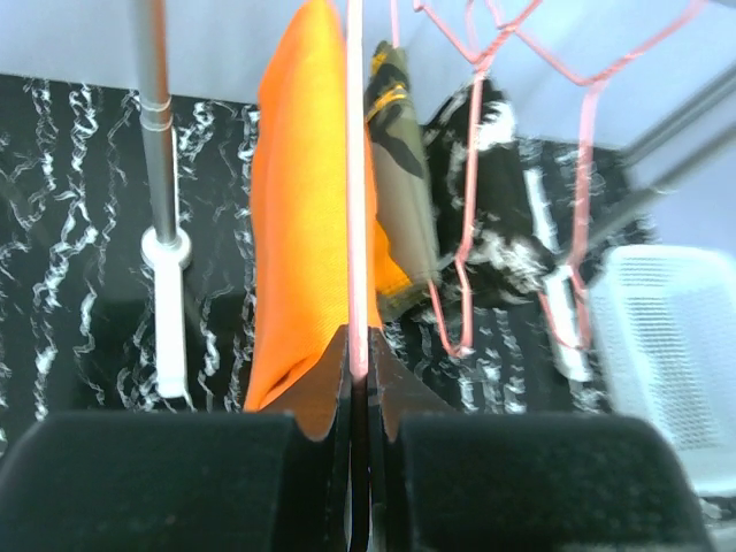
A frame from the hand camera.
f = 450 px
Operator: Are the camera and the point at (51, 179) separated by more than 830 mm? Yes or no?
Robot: No.
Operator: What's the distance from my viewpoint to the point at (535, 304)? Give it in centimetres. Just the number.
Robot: 72.7
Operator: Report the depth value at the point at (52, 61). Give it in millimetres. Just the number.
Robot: 605
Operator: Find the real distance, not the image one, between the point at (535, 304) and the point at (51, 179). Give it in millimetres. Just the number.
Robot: 719
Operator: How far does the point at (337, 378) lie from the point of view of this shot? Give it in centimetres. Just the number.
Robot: 9.6
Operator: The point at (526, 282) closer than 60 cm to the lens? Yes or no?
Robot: Yes.
